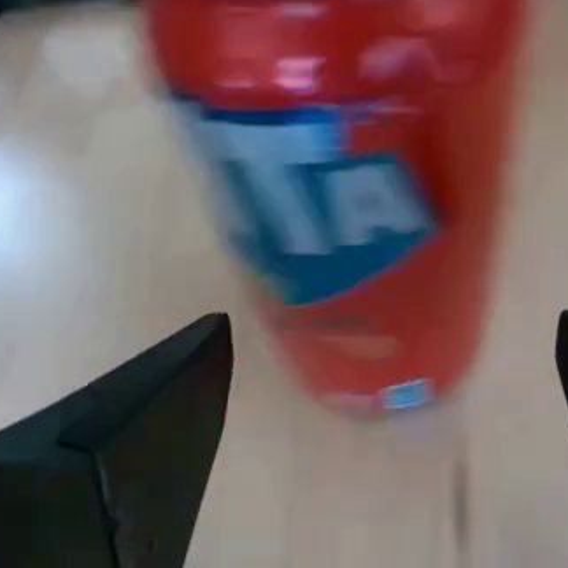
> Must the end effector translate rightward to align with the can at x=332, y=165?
no
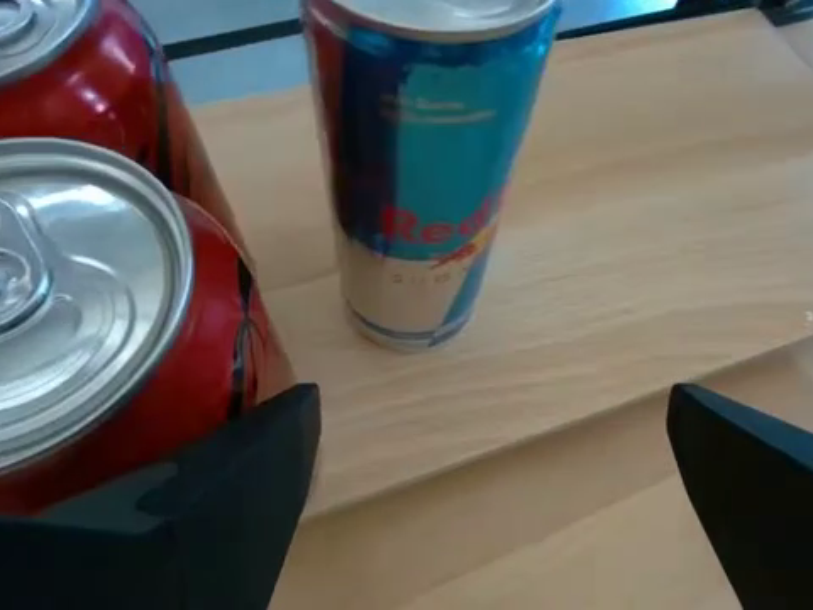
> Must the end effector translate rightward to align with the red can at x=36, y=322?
no
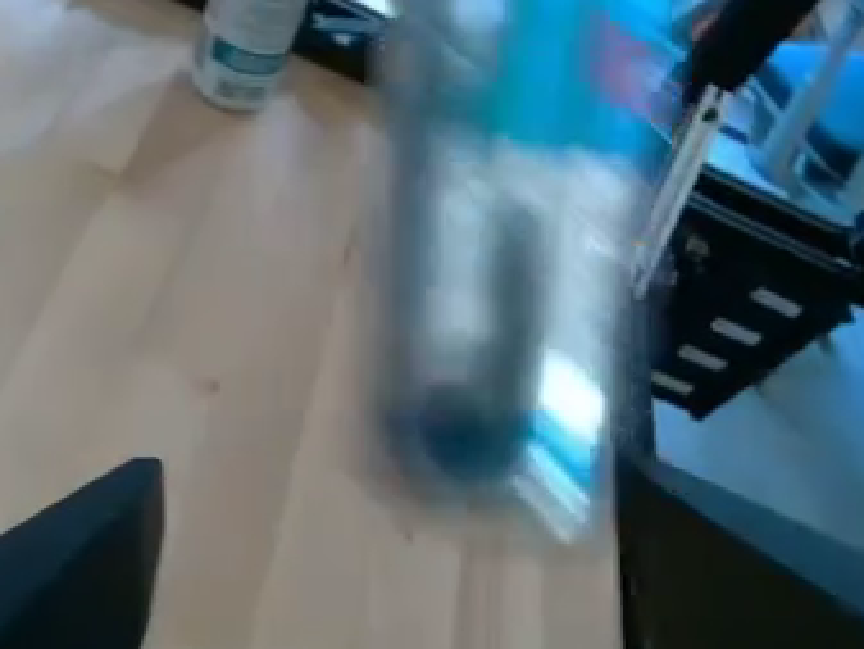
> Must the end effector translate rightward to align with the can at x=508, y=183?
yes
